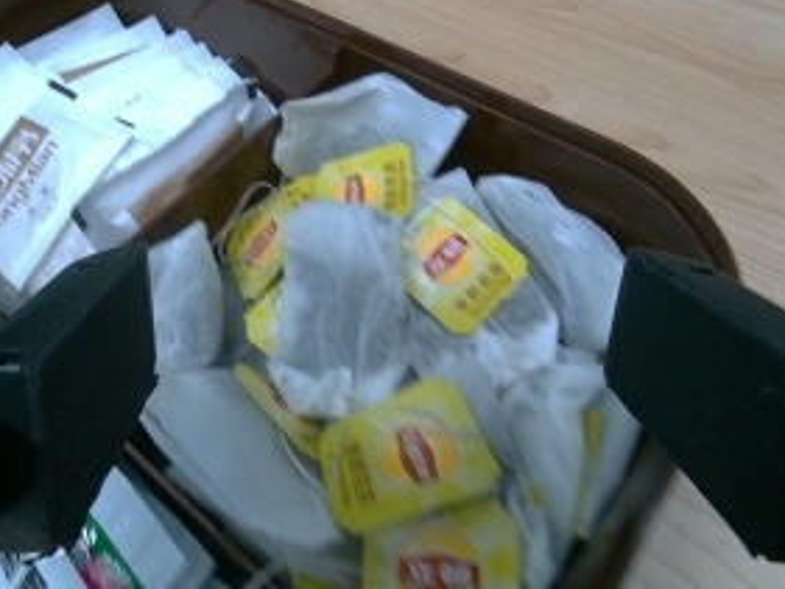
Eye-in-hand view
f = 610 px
Looking at the yellow-tagged tea bag @ x=409, y=464, how wide is it? I need it in centimeters. Roughly is fine.
Answer:
~3 centimetres
